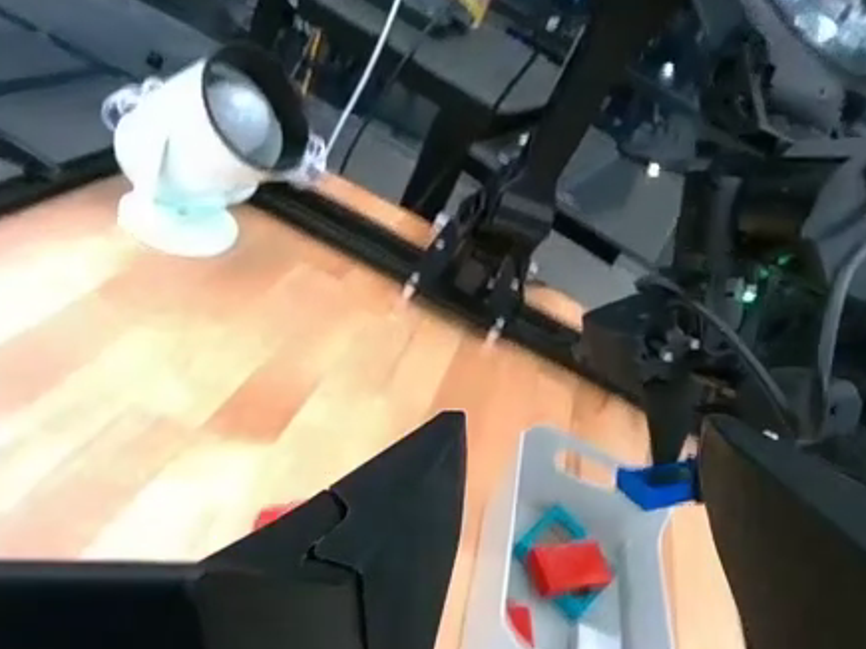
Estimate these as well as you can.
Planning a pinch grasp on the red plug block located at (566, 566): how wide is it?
About 0.035 m
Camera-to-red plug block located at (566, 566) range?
About 0.482 m
